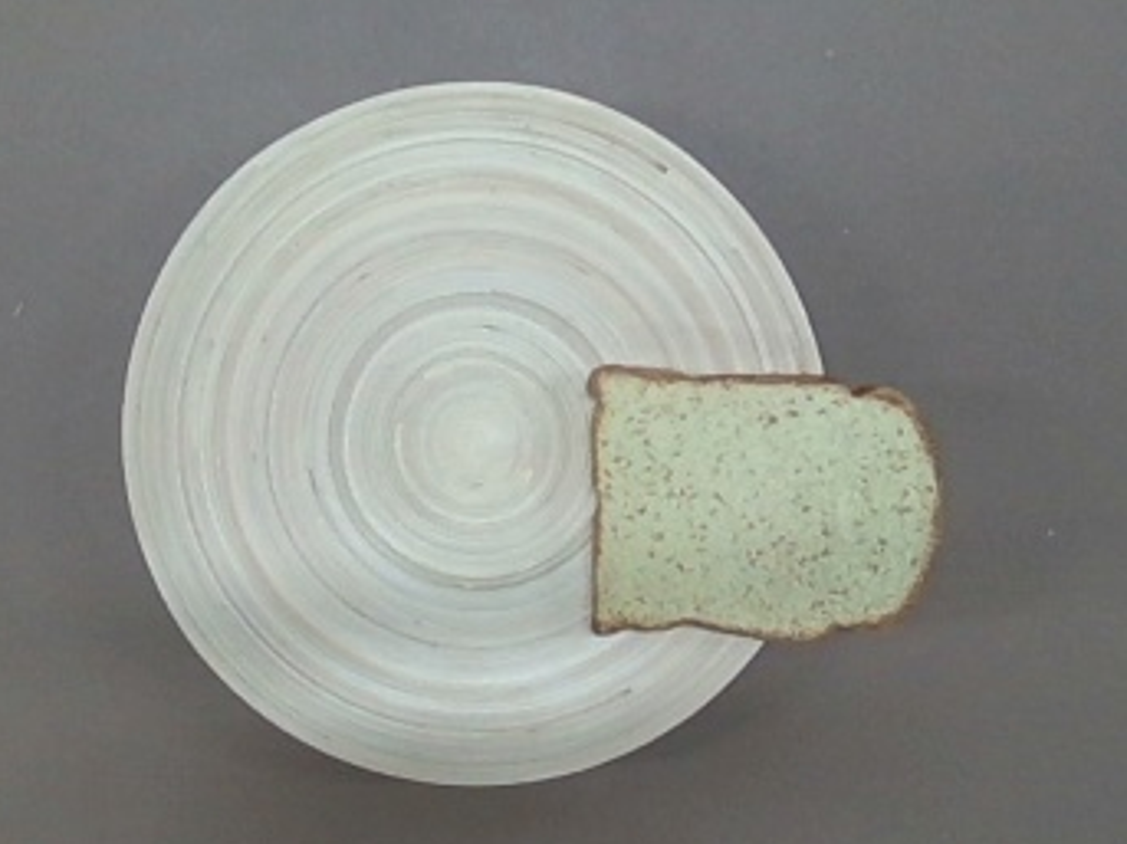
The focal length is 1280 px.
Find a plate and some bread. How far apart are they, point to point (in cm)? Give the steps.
Plate: pixel (382, 438), depth ≈ 56.1 cm
Bread: pixel (760, 507), depth ≈ 52.0 cm
Difference across the image ≈ 16.0 cm
Depth difference = 56.1 - 52.0 = 4.1 cm
Straight-line distance = sqrt(difference across the image^2 + depth difference^2) = sqrt(16.0^2 + 4.1^2) = 16.5 cm
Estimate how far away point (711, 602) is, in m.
0.530
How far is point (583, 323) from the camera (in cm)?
54.7
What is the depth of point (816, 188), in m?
0.552
